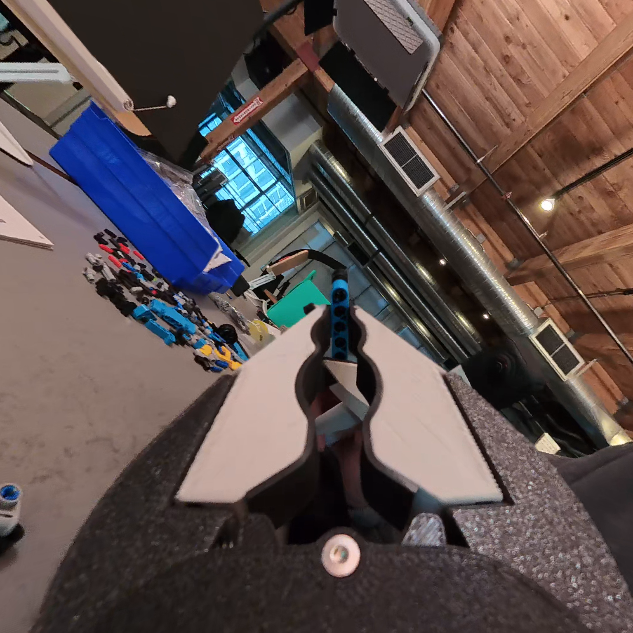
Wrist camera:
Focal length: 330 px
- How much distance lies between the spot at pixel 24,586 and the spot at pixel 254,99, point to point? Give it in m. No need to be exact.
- 4.7 m.
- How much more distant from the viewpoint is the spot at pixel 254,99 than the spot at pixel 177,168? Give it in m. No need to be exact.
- 3.3 m.
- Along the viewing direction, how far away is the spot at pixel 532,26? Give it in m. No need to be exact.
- 2.4 m.
